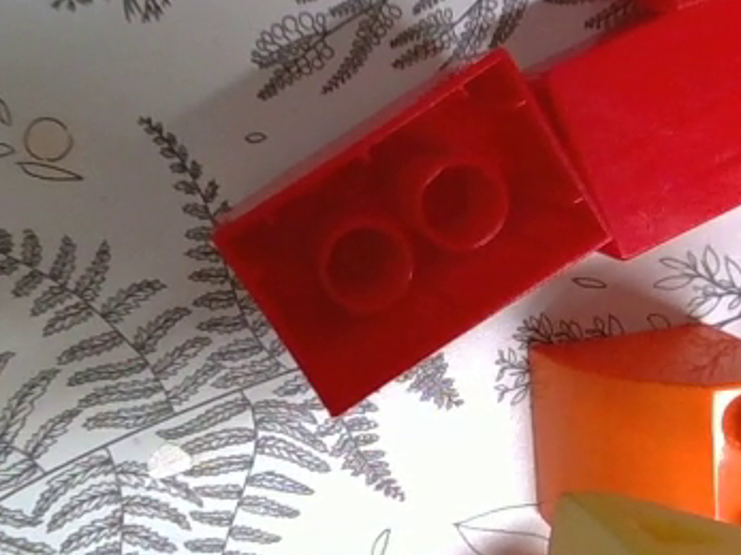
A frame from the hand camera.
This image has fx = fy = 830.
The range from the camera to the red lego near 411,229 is 5 in.
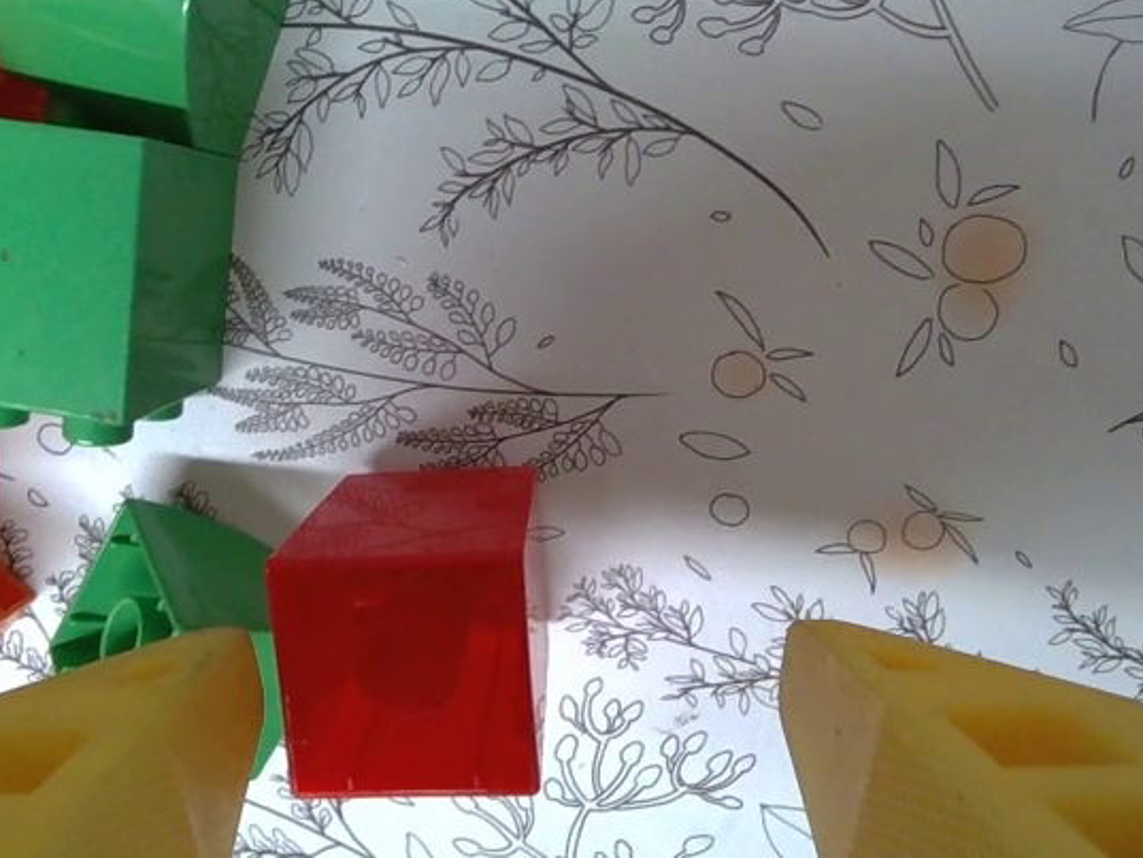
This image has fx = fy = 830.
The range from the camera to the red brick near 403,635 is 4 in.
